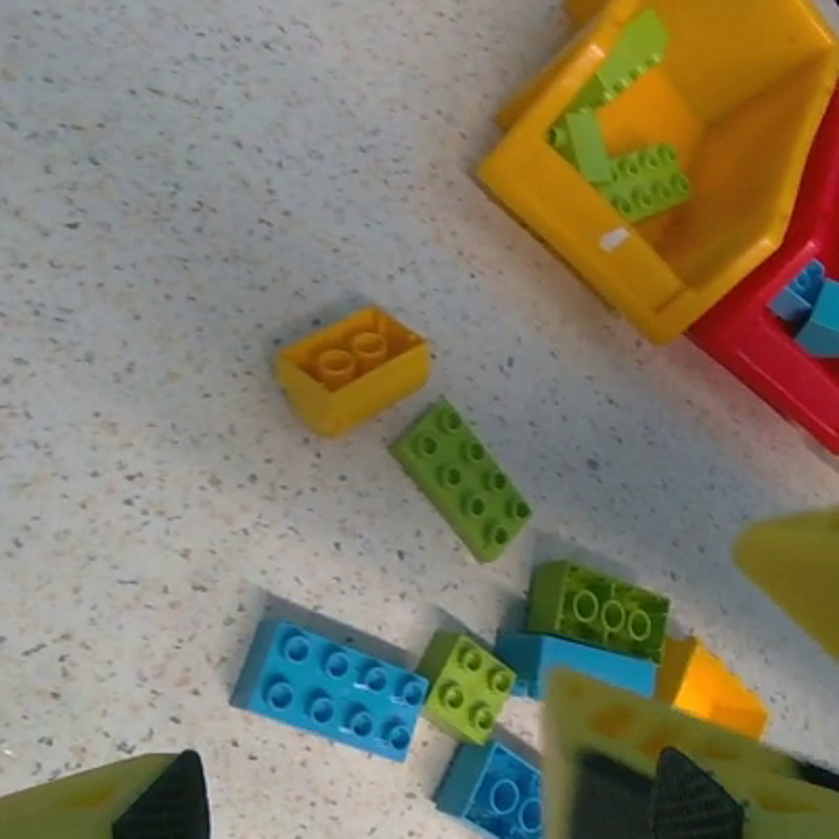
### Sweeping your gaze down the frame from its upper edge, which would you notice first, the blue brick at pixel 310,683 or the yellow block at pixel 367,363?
the yellow block

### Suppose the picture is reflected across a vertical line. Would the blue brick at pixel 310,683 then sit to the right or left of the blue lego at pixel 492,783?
right

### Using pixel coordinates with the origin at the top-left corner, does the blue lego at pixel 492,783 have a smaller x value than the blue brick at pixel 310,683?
no

